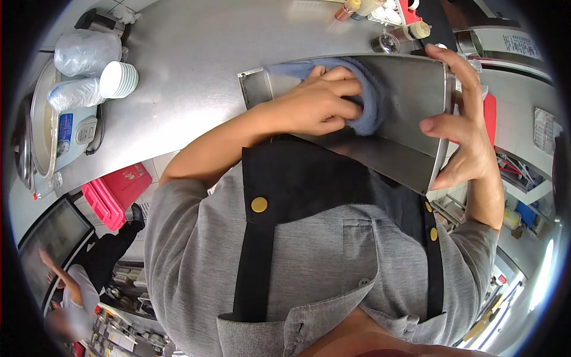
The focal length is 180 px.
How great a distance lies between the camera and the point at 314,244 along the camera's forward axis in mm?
149

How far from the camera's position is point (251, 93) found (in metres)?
0.436

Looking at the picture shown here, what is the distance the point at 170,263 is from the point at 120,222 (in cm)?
120.0

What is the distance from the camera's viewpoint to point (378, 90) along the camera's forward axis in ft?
0.679

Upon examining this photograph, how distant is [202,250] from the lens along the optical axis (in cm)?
14.4

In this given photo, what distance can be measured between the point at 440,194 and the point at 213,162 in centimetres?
281.0

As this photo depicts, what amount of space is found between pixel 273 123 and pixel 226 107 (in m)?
0.300

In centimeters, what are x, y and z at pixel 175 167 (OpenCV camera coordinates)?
(-17.9, -1.7, 25.0)

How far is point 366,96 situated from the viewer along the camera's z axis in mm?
197

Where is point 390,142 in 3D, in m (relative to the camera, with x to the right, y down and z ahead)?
(0.171, -0.062, 0.271)

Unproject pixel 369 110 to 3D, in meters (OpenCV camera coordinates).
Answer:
(0.101, -0.086, 0.202)

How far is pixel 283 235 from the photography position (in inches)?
6.11

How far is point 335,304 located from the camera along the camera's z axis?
0.104 meters

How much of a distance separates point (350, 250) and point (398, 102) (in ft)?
0.659

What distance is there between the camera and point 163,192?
8.65 inches

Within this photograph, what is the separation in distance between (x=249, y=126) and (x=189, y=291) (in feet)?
0.729

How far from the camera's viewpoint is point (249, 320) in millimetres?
110

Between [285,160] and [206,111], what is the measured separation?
39.6 cm
